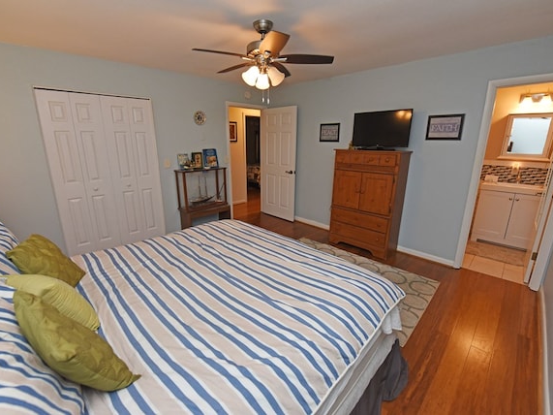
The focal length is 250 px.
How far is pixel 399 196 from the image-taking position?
10.5 ft

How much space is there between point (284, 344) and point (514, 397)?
5.26ft

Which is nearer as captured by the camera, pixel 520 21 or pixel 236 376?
pixel 236 376

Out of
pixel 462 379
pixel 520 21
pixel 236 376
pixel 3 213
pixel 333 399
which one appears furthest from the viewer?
pixel 3 213

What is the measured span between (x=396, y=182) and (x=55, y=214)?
394cm

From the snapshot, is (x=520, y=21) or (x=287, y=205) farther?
(x=287, y=205)

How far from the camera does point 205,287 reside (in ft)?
4.79

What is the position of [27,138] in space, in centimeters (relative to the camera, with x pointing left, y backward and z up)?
(259, -256, 72)

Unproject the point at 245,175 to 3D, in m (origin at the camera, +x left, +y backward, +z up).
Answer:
(0.73, -5.86, 0.73)

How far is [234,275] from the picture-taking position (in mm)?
1580

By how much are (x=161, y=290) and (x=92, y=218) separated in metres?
2.34

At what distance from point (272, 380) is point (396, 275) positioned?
2.37m

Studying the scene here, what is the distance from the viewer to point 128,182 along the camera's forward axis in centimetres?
328

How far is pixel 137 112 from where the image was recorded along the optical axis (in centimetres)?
320

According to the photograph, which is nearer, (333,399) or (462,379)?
(333,399)

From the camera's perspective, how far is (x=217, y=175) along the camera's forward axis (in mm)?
4117

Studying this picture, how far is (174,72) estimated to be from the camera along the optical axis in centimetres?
342

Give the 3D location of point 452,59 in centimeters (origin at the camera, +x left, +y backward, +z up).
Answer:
(-187, -278, 158)

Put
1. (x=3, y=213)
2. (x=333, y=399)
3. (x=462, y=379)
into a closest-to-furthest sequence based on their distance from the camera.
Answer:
(x=333, y=399)
(x=462, y=379)
(x=3, y=213)

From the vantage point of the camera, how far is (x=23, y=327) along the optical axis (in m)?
0.79

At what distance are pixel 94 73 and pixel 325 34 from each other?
256 cm

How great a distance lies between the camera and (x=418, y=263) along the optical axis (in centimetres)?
321

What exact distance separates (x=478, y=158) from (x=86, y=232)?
15.0ft
